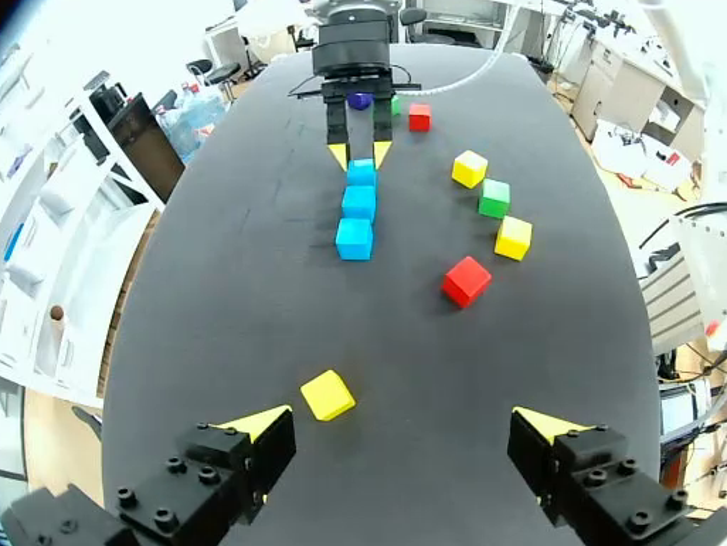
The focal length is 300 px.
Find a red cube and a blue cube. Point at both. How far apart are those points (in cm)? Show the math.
Red cube: pixel (466, 278), depth ~ 25.9 cm
Blue cube: pixel (353, 233), depth ~ 28.1 cm
Offset across the image ~ 11.4 cm
Depth offset = 28.1 - 25.9 = 2.2 cm
Total distance = sqrt(offset across the image**2 + depth offset**2) = sqrt(11.4**2 + 2.2**2) = 11.6 cm
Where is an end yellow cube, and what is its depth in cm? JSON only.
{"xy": [469, 168], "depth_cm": 31.4}
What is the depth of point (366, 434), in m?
0.235
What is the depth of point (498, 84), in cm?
46.6
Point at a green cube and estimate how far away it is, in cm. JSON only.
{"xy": [495, 193], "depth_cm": 29.8}
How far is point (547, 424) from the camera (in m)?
0.085
